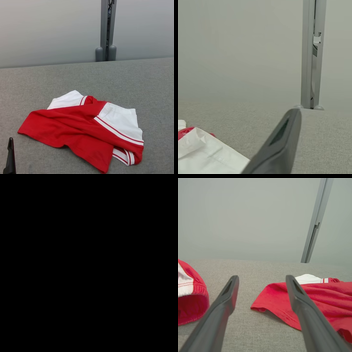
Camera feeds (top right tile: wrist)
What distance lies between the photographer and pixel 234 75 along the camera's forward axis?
83.2 cm

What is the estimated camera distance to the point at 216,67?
840 mm

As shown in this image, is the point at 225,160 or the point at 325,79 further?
the point at 325,79

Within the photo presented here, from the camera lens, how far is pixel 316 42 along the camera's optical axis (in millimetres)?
706

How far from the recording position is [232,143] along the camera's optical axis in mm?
378

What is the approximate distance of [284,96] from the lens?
0.806m

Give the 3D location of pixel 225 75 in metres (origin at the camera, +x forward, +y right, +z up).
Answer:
(0.841, -0.128, 0.038)

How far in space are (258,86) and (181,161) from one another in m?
0.543

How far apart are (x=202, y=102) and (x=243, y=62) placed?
0.283 metres

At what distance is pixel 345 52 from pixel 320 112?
29.7 centimetres

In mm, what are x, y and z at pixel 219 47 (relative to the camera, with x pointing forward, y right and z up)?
(810, -143, 130)

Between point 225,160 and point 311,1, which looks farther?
point 311,1

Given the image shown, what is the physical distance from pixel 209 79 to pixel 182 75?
0.306 feet

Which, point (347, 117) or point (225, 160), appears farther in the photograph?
point (347, 117)

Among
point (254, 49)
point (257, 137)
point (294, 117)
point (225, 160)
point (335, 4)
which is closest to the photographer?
point (294, 117)

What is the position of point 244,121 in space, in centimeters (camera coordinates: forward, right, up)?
(45.1, -3.5, -6.3)

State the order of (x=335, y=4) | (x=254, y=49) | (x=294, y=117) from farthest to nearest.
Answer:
(x=254, y=49) > (x=335, y=4) > (x=294, y=117)

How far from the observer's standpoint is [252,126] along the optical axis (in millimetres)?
427

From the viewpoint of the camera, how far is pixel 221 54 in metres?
0.818

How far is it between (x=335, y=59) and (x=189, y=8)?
0.487 m

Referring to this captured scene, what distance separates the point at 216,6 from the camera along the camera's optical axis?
764 millimetres

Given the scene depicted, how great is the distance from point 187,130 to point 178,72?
550 mm

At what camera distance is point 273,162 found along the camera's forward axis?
79mm
